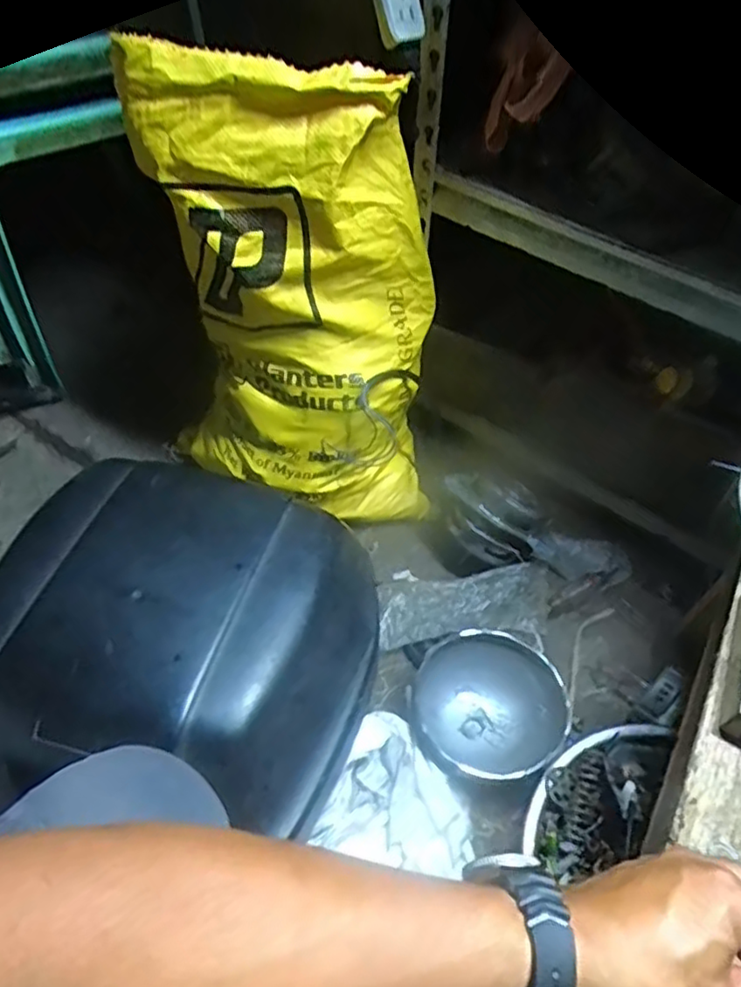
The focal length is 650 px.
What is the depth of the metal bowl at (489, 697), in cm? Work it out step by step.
Edges: (408, 708), (571, 708)
Physical span ≈ 19.2 cm
Span in pixels = 571 - 408 = 163 px
Depth = focal length * physical span / span in pixels = 650 * 19.2 / 163 = 76.6 cm
